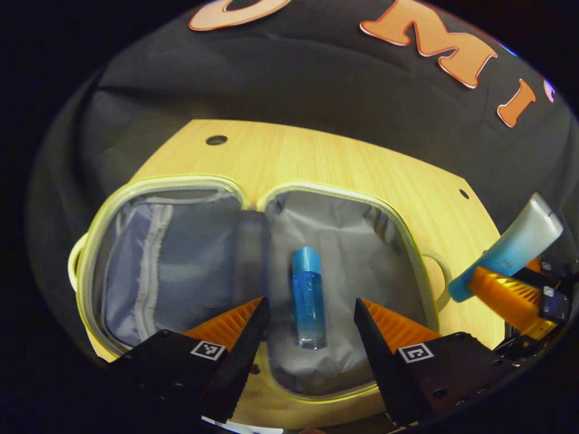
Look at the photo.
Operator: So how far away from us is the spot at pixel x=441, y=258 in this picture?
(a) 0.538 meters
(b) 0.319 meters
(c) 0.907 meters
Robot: (b) 0.319 meters
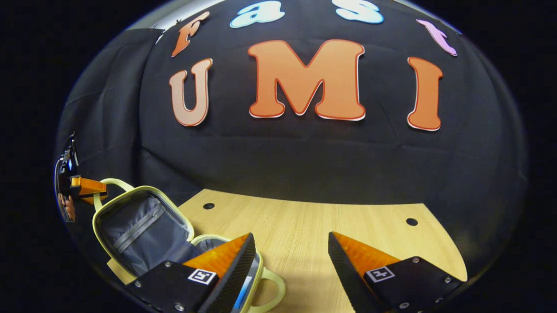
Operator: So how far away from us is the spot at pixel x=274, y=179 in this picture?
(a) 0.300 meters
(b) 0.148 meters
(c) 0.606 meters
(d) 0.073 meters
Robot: (c) 0.606 meters
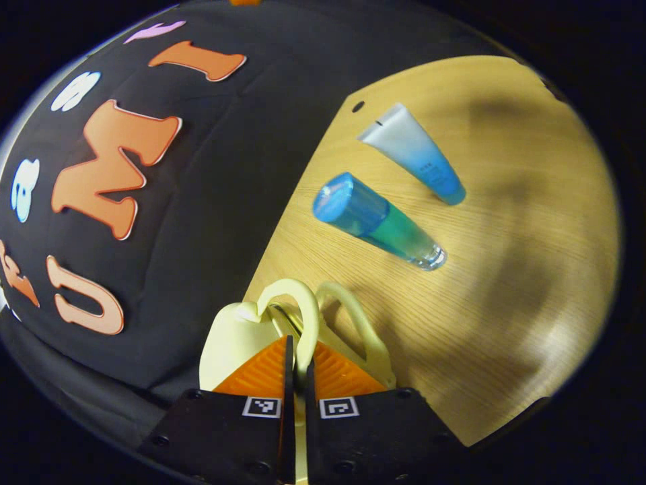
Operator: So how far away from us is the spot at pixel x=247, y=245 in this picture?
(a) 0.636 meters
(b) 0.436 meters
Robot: (a) 0.636 meters
